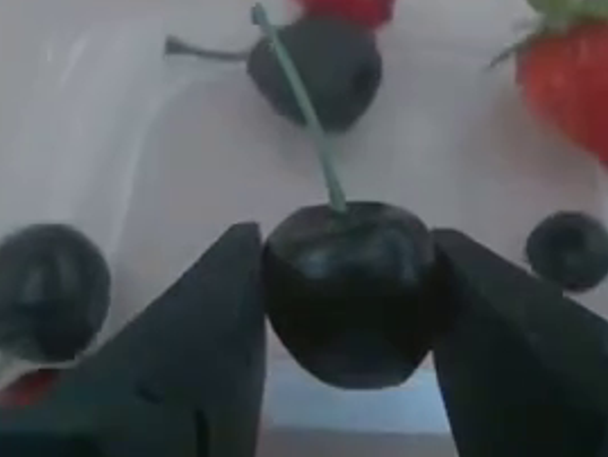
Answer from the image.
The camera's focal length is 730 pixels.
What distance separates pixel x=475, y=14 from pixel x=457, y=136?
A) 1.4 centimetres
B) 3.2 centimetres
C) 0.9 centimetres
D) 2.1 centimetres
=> B
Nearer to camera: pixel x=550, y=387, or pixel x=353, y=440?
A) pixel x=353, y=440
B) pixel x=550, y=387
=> B
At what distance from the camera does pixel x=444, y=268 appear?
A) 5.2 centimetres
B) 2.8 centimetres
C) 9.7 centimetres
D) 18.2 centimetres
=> C
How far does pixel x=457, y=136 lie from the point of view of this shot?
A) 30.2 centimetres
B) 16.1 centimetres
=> B
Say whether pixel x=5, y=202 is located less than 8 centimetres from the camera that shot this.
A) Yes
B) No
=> B
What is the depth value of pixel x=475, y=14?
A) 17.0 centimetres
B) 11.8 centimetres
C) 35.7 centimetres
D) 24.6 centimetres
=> A
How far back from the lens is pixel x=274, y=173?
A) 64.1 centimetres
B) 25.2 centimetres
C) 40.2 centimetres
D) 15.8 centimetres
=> D
